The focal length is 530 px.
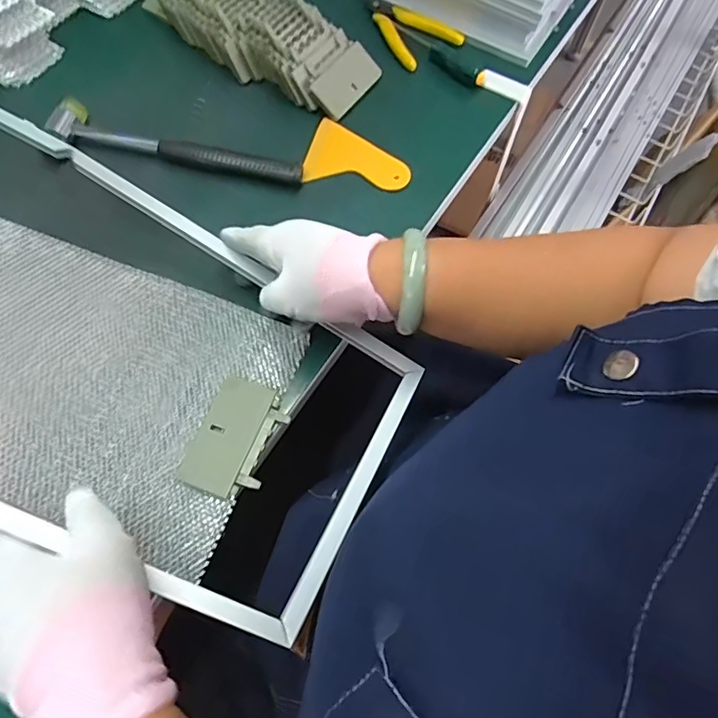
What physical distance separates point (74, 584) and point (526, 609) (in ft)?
0.691

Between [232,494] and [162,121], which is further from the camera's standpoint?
[162,121]

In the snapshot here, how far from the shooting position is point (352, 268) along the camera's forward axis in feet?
1.155

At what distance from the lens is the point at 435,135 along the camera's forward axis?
0.583 meters

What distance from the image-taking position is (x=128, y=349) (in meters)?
0.419

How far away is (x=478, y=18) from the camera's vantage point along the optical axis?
57.9cm

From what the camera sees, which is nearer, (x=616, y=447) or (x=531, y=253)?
(x=616, y=447)

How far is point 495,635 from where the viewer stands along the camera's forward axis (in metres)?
0.185

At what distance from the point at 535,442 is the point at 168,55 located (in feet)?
1.809

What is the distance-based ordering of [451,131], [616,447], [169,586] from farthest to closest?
[451,131] > [169,586] > [616,447]

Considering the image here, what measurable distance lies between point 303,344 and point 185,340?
0.093m

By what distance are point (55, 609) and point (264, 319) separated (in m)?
0.244

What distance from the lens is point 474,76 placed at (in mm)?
555

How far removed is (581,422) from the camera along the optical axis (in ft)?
0.753

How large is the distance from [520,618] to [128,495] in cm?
28.7

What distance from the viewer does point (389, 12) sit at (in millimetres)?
607

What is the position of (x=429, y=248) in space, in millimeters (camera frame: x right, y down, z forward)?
(47, -74, 359)

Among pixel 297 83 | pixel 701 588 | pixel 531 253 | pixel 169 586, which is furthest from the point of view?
pixel 297 83

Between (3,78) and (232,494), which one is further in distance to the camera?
(3,78)

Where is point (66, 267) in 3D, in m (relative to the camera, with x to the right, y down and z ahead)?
(-0.241, -0.076, 0.440)

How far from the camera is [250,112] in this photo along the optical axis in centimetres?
54.3

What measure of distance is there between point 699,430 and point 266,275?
306 millimetres

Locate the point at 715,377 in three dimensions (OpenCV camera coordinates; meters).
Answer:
(0.132, 0.007, 0.199)
